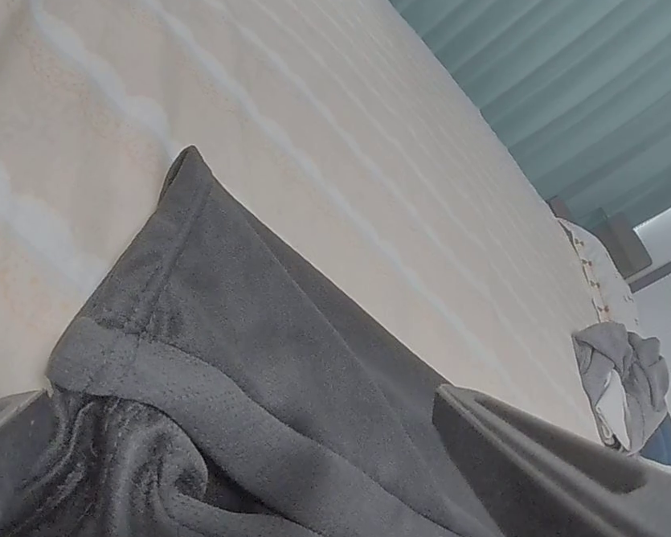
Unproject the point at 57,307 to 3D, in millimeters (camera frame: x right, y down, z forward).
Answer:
(-80, 14, 105)

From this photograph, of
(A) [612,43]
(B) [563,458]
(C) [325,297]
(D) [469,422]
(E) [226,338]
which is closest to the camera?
(B) [563,458]

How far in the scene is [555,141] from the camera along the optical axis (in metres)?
1.63

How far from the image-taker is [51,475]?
3.25 inches

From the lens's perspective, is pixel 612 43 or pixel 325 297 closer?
pixel 325 297

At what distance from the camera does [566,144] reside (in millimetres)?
1637

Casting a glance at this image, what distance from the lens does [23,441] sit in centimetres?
7.3

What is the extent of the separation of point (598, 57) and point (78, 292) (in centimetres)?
185.2

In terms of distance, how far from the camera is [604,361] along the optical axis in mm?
682

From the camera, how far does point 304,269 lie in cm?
19.3

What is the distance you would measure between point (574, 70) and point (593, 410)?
4.391ft

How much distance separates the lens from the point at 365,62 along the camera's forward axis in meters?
0.48

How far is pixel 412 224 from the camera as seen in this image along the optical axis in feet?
1.13

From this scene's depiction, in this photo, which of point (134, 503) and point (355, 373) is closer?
point (134, 503)

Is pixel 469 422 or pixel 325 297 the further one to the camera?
pixel 325 297

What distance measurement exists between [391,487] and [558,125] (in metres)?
1.80

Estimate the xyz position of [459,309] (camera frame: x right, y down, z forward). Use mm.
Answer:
(101, 34, 347)

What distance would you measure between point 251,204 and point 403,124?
322mm

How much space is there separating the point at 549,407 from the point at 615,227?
5.769 ft

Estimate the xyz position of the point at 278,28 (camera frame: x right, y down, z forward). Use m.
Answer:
(-0.043, -0.205, 0.320)

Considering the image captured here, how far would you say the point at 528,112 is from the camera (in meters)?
1.56

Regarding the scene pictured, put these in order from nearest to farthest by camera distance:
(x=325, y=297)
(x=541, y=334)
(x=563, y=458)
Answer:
(x=563, y=458) < (x=325, y=297) < (x=541, y=334)

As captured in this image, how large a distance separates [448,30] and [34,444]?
65.83 inches
